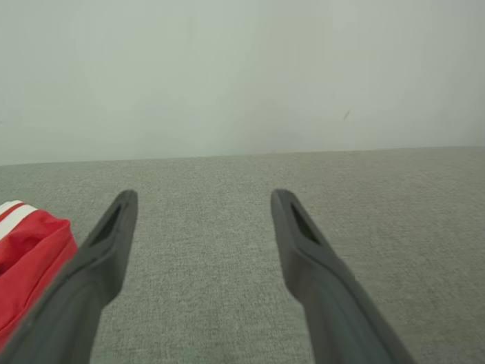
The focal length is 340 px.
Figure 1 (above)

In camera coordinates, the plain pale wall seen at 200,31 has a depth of 45.4 cm.
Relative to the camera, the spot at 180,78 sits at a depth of 47.7 cm.
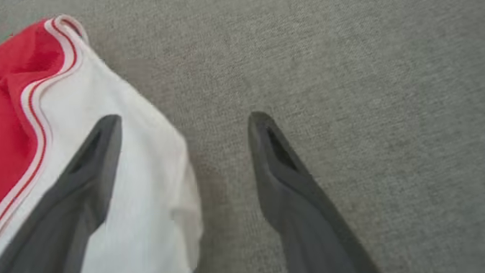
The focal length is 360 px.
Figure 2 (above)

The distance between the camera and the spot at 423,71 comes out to 14.5 cm.
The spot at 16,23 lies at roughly 23.1 cm from the camera.
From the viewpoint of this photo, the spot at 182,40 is 18.1 cm away.
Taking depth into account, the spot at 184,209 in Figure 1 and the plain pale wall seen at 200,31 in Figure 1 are 29.6 cm apart.
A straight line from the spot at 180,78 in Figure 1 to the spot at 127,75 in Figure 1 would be 7.7 cm long.
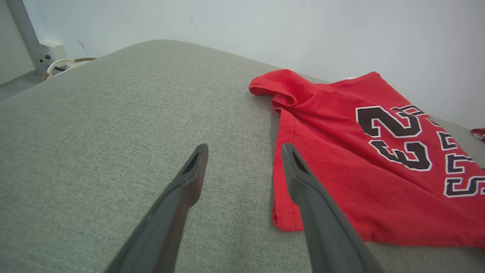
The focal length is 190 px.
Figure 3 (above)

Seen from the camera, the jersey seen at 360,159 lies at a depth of 18.2 cm.
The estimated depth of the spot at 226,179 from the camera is 16.6 cm.
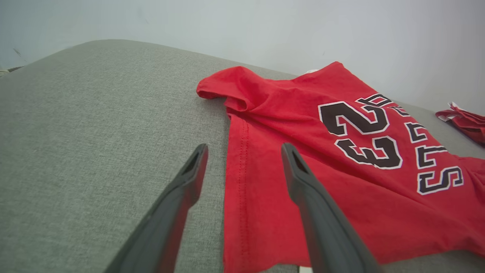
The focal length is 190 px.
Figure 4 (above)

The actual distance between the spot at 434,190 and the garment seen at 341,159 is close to 9.9 cm.
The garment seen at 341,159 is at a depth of 18.3 cm.
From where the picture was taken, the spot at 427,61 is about 53.8 cm away.
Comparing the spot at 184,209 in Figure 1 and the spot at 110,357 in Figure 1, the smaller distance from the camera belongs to the spot at 110,357 in Figure 1.
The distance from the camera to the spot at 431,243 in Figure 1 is 24.6 cm.
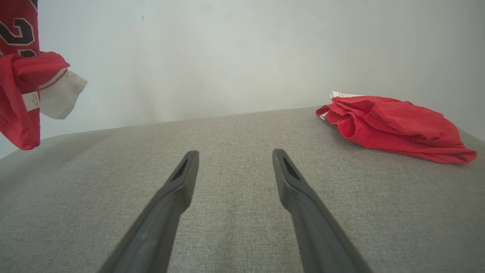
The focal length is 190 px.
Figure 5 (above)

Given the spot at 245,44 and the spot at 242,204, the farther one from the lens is the spot at 245,44.
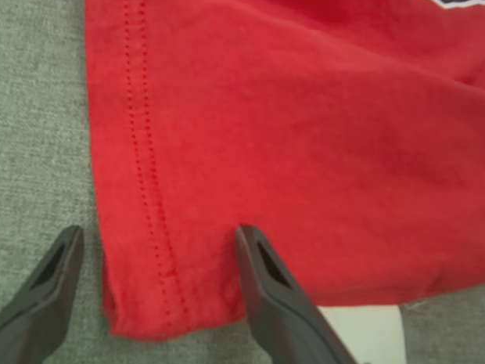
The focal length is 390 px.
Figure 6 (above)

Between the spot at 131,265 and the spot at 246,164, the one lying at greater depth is the spot at 246,164.
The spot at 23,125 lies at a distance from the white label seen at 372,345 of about 11.3 cm.
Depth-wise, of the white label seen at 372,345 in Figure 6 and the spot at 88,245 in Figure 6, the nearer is the spot at 88,245 in Figure 6.
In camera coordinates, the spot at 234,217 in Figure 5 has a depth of 19.0 cm.
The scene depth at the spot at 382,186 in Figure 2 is 12.9 cm.
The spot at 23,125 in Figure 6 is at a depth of 9.3 cm.
